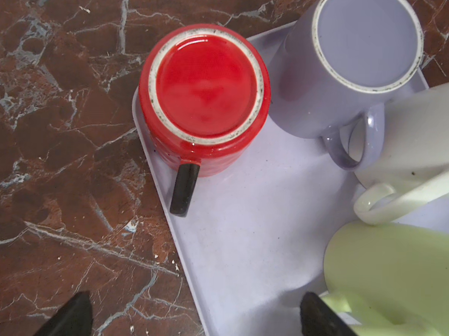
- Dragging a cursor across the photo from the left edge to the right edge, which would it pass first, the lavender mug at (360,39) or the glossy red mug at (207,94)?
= the glossy red mug
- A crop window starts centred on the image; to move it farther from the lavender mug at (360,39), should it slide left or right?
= left
